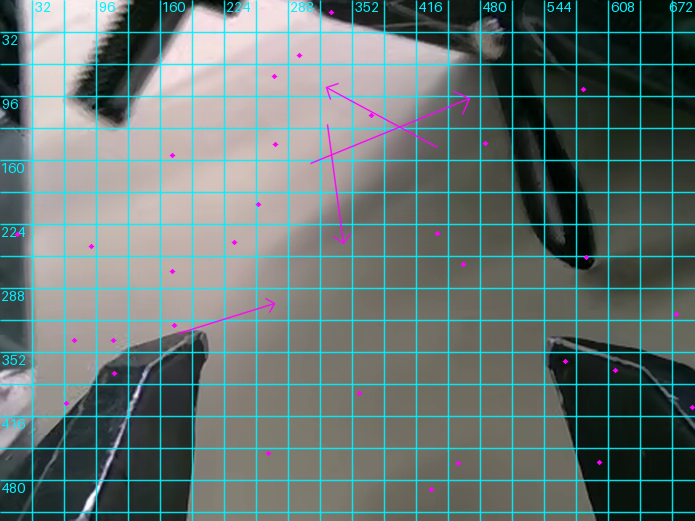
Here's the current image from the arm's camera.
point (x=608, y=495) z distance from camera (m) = 0.082
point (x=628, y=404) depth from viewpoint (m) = 0.078
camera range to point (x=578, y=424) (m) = 0.092
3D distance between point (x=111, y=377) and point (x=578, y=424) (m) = 0.066
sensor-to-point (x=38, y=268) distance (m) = 0.248
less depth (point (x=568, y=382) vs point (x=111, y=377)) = point (x=111, y=377)
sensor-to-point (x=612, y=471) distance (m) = 0.081
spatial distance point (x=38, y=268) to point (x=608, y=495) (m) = 0.234
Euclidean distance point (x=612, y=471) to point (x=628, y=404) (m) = 0.010
